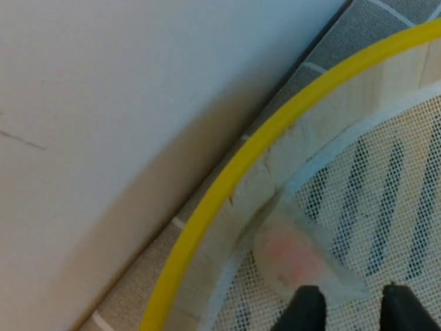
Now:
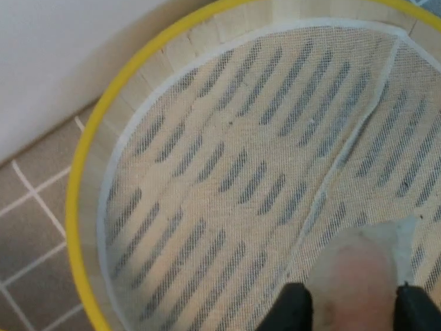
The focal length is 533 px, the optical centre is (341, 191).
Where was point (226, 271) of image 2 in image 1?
out of view
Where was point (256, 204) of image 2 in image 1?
out of view
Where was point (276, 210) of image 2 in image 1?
out of view
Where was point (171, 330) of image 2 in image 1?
out of view
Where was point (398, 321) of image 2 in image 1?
on the gripper
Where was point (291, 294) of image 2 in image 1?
on the gripper
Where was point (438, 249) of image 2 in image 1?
out of view
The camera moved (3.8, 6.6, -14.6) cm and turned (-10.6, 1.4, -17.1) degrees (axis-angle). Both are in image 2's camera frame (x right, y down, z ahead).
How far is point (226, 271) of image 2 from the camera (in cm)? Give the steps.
Match in image 1: out of view, so can't triangulate
Depth by eye ≈ 31.9 cm
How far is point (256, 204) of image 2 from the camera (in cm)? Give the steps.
Match in image 1: out of view, so can't triangulate
Depth by eye ≈ 32.5 cm
